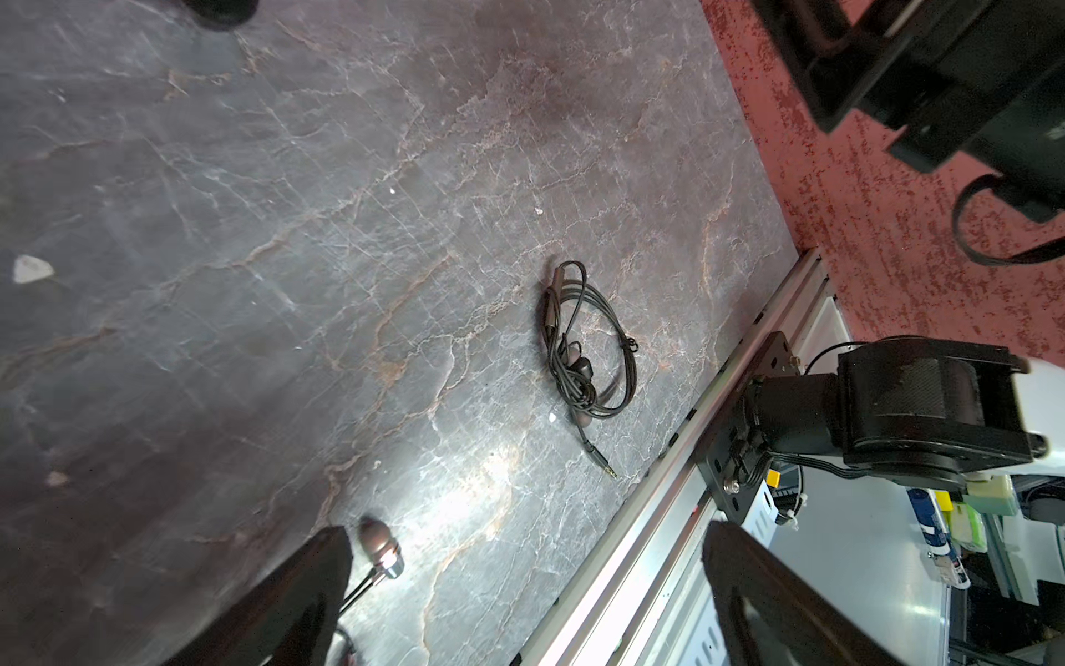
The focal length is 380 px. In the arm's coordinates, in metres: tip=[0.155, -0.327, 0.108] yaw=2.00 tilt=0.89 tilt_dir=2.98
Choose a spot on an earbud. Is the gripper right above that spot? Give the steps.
Earbud: pixel (378, 548)
Going straight down, the gripper lands at: (407, 489)
Error right in the picture ≈ -0.011 m
Error up in the picture ≈ -0.022 m
Picture right, in the arm's axes = (cos(yaw), sin(yaw)) = (cos(2.00), sin(2.00)) = (-0.416, 0.909)
Picture up, in the arm's axes = (-sin(yaw), cos(yaw)) = (-0.909, -0.416)
Move = error right · picture right + error up · picture up = -0.011 · (-0.416, 0.909) + (-0.022) · (-0.909, -0.416) = (0.025, -0.001) m
Target = tip + move = (0.155, -0.327) + (0.025, -0.001) = (0.180, -0.328) m
Length of the move = √(0.025² + (-0.001)²) = 0.025 m
Lined up (within 0.02 m)? 0.025 ≥ 0.02, so no
